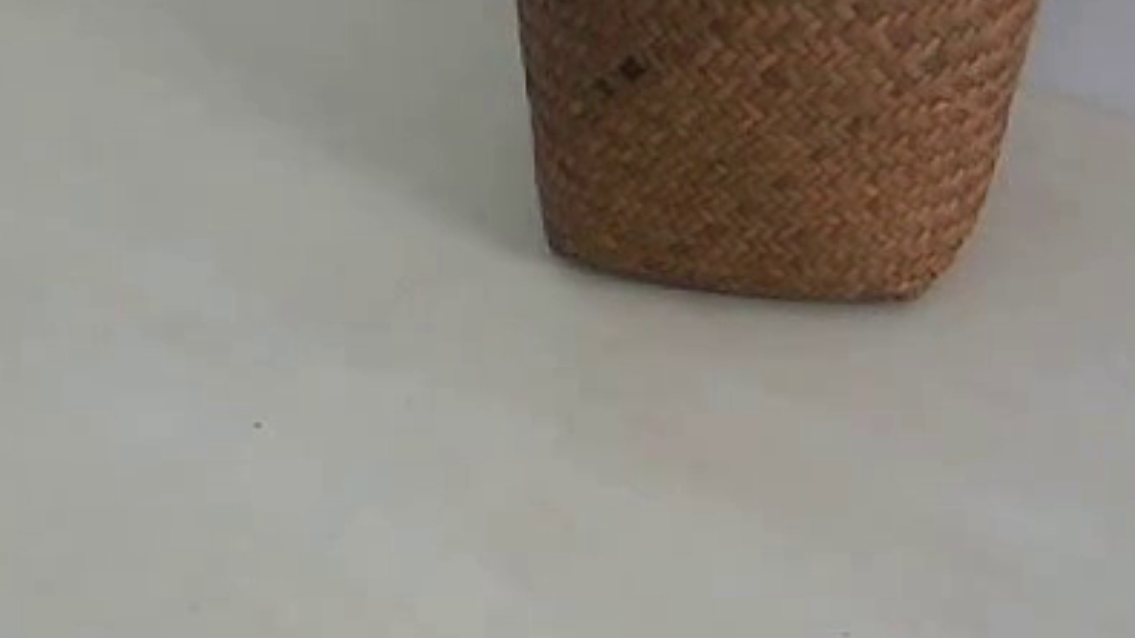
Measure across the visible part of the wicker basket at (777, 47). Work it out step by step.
True span ≈ 18.5 cm
Edges: (530, 80), (1015, 80)
Span in pixels = 1015 − 530 = 485 px
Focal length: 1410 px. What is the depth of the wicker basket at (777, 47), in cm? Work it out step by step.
Distance from the camera = focal length × true span ÷ span in pixels = 1410 × 18.5 ÷ 485 = 53.8 cm
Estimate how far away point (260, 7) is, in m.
0.810
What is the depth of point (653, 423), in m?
0.534
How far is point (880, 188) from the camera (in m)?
0.536
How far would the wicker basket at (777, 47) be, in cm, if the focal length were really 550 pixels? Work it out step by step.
Distance from the camera = focal length × true span ÷ span in pixels = 550 × 18.5 ÷ 485 = 21.0 cm
